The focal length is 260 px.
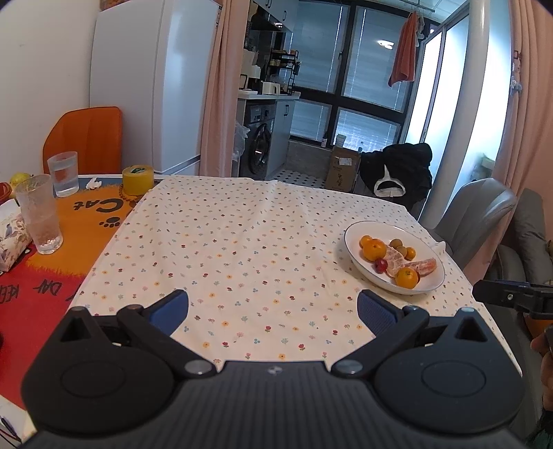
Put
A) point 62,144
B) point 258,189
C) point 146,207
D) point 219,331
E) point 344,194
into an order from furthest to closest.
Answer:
point 62,144 → point 344,194 → point 258,189 → point 146,207 → point 219,331

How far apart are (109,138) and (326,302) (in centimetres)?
106.5

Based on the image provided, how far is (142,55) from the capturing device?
0.779 m

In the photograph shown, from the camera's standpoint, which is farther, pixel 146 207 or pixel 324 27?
pixel 324 27

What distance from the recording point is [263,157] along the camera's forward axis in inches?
87.45

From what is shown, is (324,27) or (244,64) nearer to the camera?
(244,64)

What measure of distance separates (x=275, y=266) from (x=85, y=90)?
4.330 feet

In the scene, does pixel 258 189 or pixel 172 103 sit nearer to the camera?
pixel 258 189

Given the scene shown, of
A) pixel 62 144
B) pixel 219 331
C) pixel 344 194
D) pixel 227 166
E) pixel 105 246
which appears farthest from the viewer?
pixel 227 166

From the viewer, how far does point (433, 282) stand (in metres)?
0.391

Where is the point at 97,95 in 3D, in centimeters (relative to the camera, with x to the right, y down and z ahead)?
(-86.7, -66.4, 91.0)

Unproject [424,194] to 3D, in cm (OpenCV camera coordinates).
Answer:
(82.4, -20.2, 123.0)

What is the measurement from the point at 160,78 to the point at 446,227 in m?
1.596

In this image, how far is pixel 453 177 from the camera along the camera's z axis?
1.176 metres

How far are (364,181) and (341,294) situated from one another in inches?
43.92

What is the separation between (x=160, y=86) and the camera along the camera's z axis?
2.748 ft

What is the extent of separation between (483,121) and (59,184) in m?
1.825

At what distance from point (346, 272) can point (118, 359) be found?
0.387m

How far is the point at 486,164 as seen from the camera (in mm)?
1070

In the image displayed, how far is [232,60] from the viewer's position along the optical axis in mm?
1130

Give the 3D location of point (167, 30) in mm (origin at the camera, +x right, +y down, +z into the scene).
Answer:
(-420, -786, 710)

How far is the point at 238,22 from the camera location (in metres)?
1.020

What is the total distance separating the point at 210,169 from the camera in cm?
137.5
